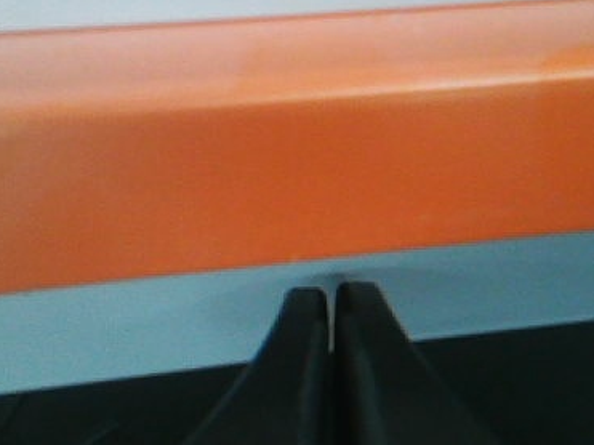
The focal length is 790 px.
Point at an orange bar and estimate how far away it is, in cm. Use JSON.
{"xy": [20, 160], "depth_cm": 8.8}
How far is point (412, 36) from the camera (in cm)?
10.3
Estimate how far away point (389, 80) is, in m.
0.091
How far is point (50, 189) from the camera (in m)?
0.090
